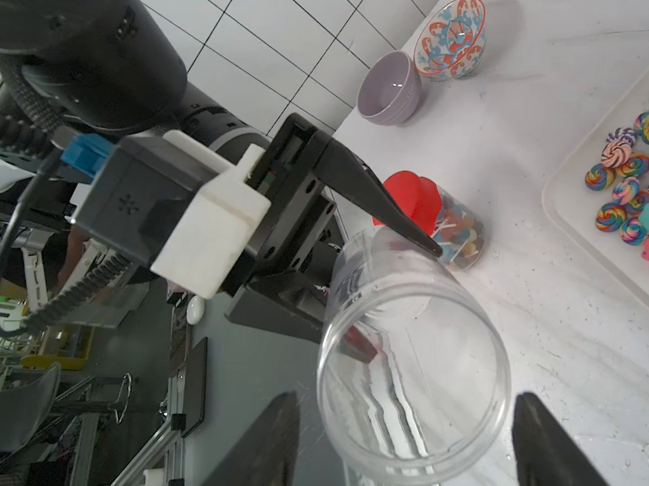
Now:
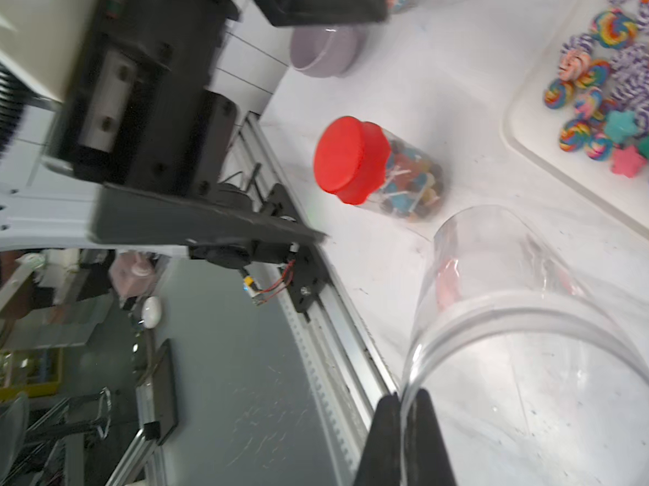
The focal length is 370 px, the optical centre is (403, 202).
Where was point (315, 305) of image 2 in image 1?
hidden
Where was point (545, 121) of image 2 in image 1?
[585, 199]
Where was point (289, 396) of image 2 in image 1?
[313, 412]
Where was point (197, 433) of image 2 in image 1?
[220, 432]
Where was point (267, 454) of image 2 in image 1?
hidden
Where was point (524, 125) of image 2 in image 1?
[564, 200]
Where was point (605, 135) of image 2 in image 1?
[639, 223]
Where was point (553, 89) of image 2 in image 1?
[595, 173]
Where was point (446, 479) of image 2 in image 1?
on the gripper
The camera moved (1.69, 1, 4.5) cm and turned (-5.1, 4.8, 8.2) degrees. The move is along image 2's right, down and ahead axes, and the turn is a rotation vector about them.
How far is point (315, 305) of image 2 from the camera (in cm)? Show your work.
Same point in image 1: hidden, so can't triangulate
Depth by eye ≈ 49.1 cm
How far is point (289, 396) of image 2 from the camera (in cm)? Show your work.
Same point in image 1: (313, 412)
Lens distortion: small, but non-square pixels can throw off triangulation
Depth by eye ≈ 48.2 cm
